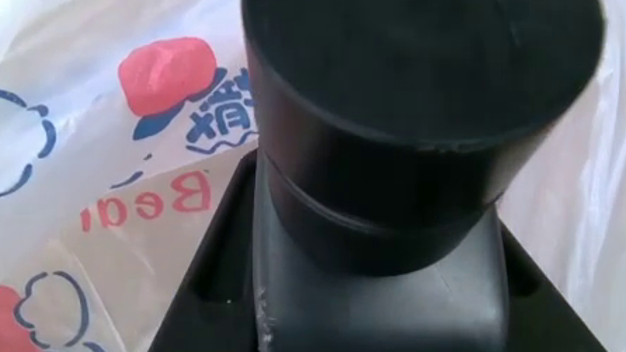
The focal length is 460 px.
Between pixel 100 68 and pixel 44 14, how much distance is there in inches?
0.61

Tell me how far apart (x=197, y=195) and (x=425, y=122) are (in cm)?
15.0

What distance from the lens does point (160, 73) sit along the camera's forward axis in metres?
0.114

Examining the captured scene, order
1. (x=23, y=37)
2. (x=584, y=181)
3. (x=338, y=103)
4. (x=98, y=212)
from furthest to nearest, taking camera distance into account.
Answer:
(x=584, y=181) → (x=98, y=212) → (x=23, y=37) → (x=338, y=103)

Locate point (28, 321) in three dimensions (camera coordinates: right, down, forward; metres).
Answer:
(-0.098, 0.051, 0.154)

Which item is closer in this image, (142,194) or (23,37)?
(23,37)

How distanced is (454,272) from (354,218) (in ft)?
0.083

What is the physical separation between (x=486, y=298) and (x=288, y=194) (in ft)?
0.116

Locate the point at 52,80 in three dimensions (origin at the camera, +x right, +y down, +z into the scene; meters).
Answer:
(-0.058, -0.021, 0.100)

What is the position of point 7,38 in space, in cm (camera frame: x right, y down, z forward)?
(-6.4, -2.9, 9.4)

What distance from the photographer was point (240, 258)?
0.296ft

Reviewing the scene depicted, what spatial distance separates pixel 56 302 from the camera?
158 millimetres

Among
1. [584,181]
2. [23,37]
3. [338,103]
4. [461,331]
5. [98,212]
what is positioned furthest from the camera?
[584,181]

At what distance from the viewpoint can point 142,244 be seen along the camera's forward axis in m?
0.170

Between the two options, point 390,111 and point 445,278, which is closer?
point 390,111

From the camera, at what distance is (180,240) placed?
0.571ft

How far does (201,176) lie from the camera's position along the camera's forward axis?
0.599ft

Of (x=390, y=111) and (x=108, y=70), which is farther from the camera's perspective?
(x=108, y=70)

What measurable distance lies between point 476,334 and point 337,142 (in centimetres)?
4.3

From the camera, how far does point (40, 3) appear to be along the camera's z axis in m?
0.099

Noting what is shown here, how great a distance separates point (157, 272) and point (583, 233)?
0.186m

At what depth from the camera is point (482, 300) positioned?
0.069m

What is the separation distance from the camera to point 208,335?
76mm
